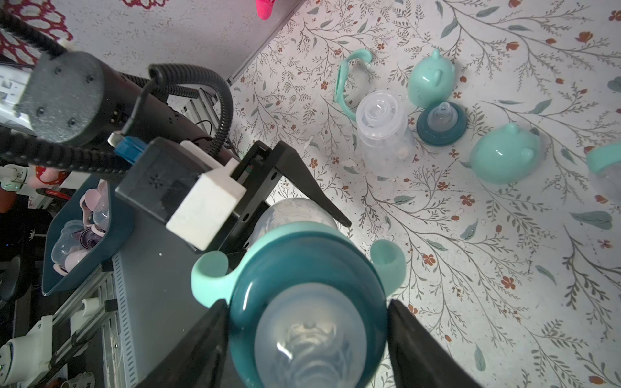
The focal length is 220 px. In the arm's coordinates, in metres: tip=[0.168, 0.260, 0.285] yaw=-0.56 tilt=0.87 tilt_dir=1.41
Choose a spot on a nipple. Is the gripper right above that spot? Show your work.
Nipple: at (308, 339)
Where the gripper would land: (309, 313)
Gap right in the picture ≈ 0.010 m
Gap up in the picture ≈ -0.003 m
Picture right, in the arm's axes = (cos(yaw), sin(yaw)) = (cos(-0.56), sin(-0.56)) = (0.847, -0.531)
Picture up, in the arm's axes = (-sin(yaw), cos(yaw)) = (0.531, 0.847)
Move = gap right · picture right + gap up · picture up = 0.010 · (0.847, -0.531) + (-0.003) · (0.531, 0.847) = (0.007, -0.008) m
Target = tip + move = (0.168, 0.260) + (0.007, -0.008) = (0.175, 0.252) m
Length of the move = √(0.007² + (-0.008)²) = 0.011 m
Lined up (within 0.02 m)? 0.011 < 0.02, so yes
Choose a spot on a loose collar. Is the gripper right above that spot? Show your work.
Loose collar: at (442, 123)
Where the gripper would land: (309, 313)
Gap right in the picture ≈ 0.105 m
Gap up in the picture ≈ 0.207 m
Picture right, in the arm's axes = (cos(yaw), sin(yaw)) = (cos(-0.56), sin(-0.56)) = (0.847, -0.531)
Picture up, in the arm's axes = (-sin(yaw), cos(yaw)) = (0.531, 0.847)
Move = gap right · picture right + gap up · picture up = 0.105 · (0.847, -0.531) + 0.207 · (0.531, 0.847) = (0.199, 0.120) m
Target = tip + move = (0.168, 0.260) + (0.199, 0.120) = (0.367, 0.380) m
Length of the move = √(0.199² + 0.120²) = 0.232 m
Lined up (within 0.02 m)? 0.232 ≥ 0.02, so no
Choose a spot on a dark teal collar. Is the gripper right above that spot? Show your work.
Dark teal collar: at (303, 257)
Where the gripper would land: (309, 313)
Gap right in the picture ≈ 0.008 m (as if seen from straight overhead; perspective puts the point's pixel left of the landing spot)
Gap up in the picture ≈ 0.021 m
Picture right, in the arm's axes = (cos(yaw), sin(yaw)) = (cos(-0.56), sin(-0.56)) = (0.847, -0.531)
Picture up, in the arm's axes = (-sin(yaw), cos(yaw)) = (0.531, 0.847)
Move = gap right · picture right + gap up · picture up = 0.008 · (0.847, -0.531) + 0.021 · (0.531, 0.847) = (0.018, 0.014) m
Target = tip + move = (0.168, 0.260) + (0.018, 0.014) = (0.186, 0.274) m
Length of the move = √(0.018² + 0.014²) = 0.023 m
Lined up (within 0.02 m)? 0.023 ≥ 0.02, so no
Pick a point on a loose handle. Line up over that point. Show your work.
Loose handle: at (341, 79)
Where the gripper would land: (309, 313)
Gap right in the picture ≈ -0.033 m (as if seen from straight overhead; perspective puts the point's pixel right of the landing spot)
Gap up in the picture ≈ 0.307 m
Picture right, in the arm's axes = (cos(yaw), sin(yaw)) = (cos(-0.56), sin(-0.56)) = (0.847, -0.531)
Picture up, in the arm's axes = (-sin(yaw), cos(yaw)) = (0.531, 0.847)
Move = gap right · picture right + gap up · picture up = -0.033 · (0.847, -0.531) + 0.307 · (0.531, 0.847) = (0.135, 0.278) m
Target = tip + move = (0.168, 0.260) + (0.135, 0.278) = (0.303, 0.538) m
Length of the move = √(0.135² + 0.278²) = 0.309 m
Lined up before moving (within 0.02 m)? 0.309 ≥ 0.02, so no
